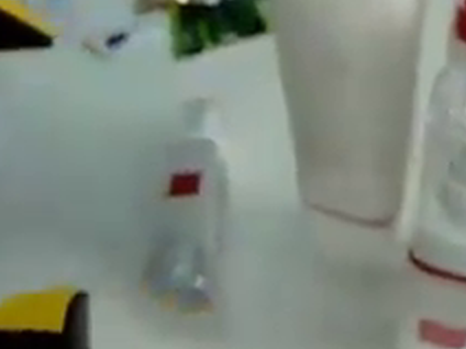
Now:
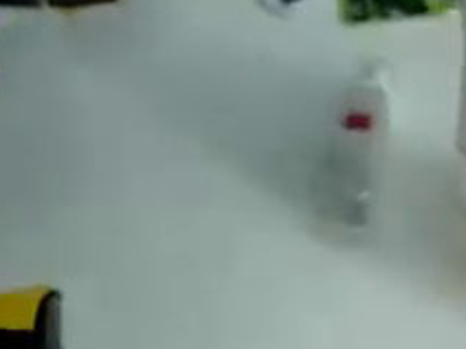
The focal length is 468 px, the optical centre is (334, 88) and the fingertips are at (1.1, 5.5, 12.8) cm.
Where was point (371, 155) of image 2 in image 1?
[205, 223]
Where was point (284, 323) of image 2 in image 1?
out of view
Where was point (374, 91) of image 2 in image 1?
[200, 143]
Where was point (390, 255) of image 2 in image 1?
[246, 338]
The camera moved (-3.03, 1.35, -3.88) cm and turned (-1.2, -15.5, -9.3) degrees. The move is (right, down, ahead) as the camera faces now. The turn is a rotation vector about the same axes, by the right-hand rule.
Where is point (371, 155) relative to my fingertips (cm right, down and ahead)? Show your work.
Same point in image 1: (205, 223)
Lens distortion: too large to triangulate
Estimated depth ~ 23.1 cm
Right of the camera = (x - centre x) * depth / focal length = (371 - 334) * 23.1 / 468 = 1.8 cm
Down from the camera = (y - centre y) * depth / focal length = (155 - 88) * 23.1 / 468 = 3.3 cm
Offset = (right, down, depth) - fingertips = (1.8, 3.3, 23.1) - (1.1, 5.5, 12.8) = (0.7, -2.2, 10.3) cm
Is that point where the fingertips would close? no
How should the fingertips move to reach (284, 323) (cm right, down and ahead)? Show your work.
Same point in image 1: out of view, so can't triangulate
Estimated depth ~ 18.2 cm
Right of the camera ~ -2.2 cm
Down from the camera ~ 10.1 cm
Offset = (right, down, depth) - fingertips = (-2.2, 10.1, 18.2) - (1.1, 5.5, 12.8) = (-3.3, 4.6, 5.4) cm
Is that point where the fingertips would close? no
